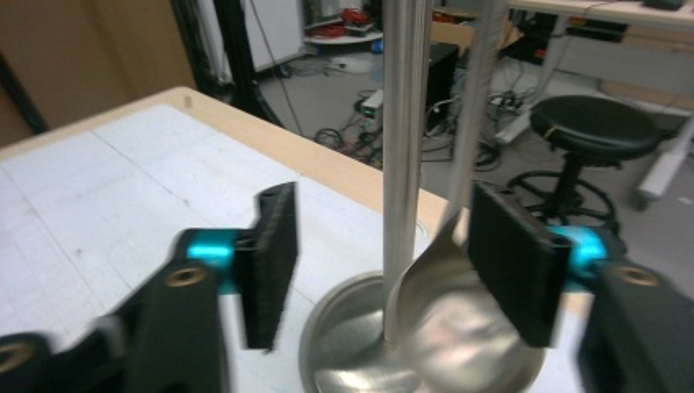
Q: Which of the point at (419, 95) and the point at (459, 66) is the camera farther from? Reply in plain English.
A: The more distant is the point at (459, 66).
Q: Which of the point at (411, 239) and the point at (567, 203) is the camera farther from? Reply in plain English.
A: The more distant is the point at (567, 203).
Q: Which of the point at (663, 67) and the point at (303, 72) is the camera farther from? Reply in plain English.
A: The more distant is the point at (303, 72).
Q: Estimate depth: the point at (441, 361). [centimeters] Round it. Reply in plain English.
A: The point at (441, 361) sits about 26 centimetres away.
